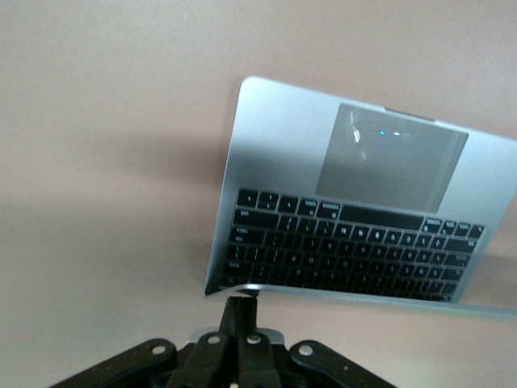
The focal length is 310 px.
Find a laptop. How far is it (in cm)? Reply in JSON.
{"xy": [354, 200], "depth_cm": 29.7}
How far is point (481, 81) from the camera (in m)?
0.280
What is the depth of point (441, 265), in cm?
34.6
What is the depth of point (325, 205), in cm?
29.3
